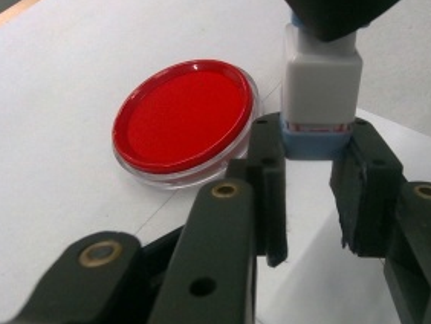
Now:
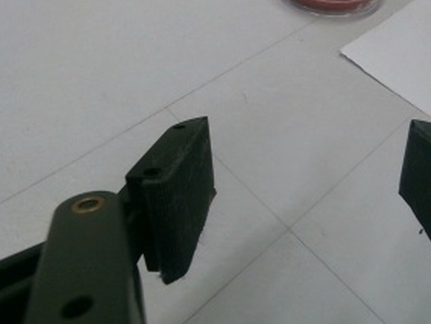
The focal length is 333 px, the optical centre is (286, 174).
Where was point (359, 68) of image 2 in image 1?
hidden
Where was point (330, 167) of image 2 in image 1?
out of view
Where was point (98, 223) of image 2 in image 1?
on the gripper
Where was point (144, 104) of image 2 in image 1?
out of view
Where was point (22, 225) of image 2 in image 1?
out of view
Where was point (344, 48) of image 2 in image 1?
hidden
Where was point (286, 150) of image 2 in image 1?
out of view
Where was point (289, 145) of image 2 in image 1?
out of view
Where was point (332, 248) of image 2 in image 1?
out of view
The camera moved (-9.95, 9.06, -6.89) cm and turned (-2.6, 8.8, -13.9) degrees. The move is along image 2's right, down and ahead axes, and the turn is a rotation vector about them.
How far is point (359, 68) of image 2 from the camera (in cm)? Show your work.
Same point in image 1: hidden, so can't triangulate
Depth by eye ≈ 19.8 cm
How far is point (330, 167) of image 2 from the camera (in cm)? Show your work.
Same point in image 1: out of view, so can't triangulate
Depth by eye ≈ 16.0 cm
